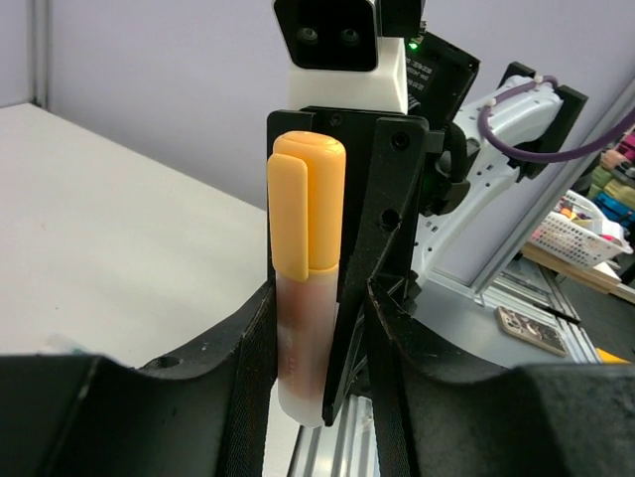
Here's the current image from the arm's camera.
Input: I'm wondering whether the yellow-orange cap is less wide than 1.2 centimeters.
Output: no
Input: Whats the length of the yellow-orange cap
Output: 4.6 centimeters
